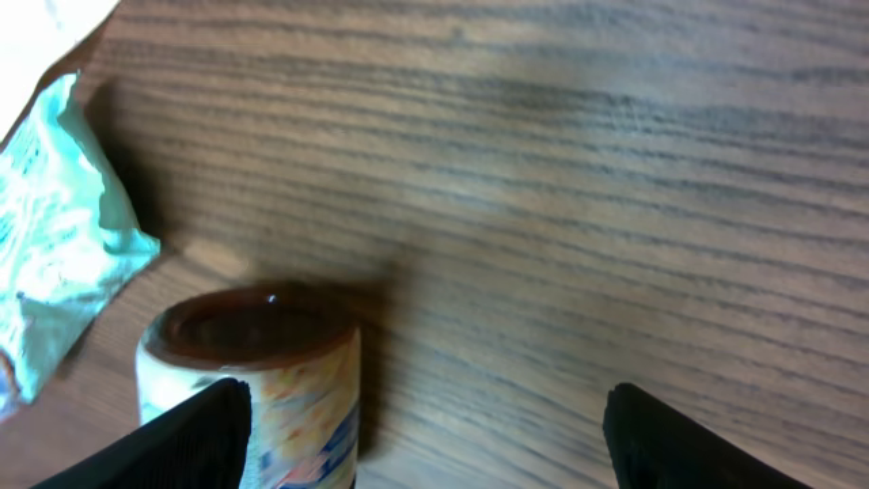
### What's the z-distance of the green packet seen at <76, 249> from the camera? Use centimetres.
Approximately 14.9 centimetres.

### Across and up/down, how far is the green packet seen at <76, 249> from where the TCP is pointing? Use centimetres.
Left 12.1 centimetres, up 0.7 centimetres.

